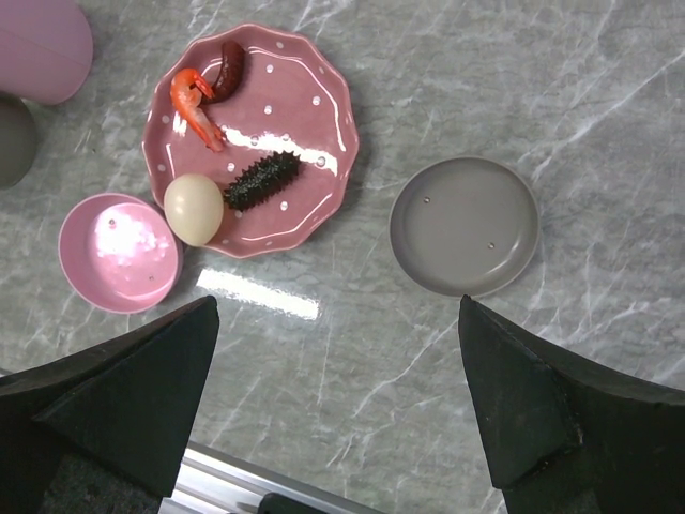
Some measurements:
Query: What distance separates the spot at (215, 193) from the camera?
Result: Seen from the camera, the spot at (215, 193) lies at a depth of 352 millimeters.
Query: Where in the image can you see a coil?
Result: The camera can't see the coil from here.
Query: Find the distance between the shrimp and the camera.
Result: The shrimp has a depth from the camera of 364 millimeters.
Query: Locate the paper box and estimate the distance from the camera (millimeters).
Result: This photo doesn't show any paper box.
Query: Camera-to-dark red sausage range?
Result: The z-distance from the camera to the dark red sausage is 354 millimeters.
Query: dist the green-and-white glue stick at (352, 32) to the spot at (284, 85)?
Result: This photo doesn't show any green-and-white glue stick.
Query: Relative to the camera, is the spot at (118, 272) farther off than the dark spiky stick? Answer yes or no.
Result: yes
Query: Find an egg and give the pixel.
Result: (195, 207)
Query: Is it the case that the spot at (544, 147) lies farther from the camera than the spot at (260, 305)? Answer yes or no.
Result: no
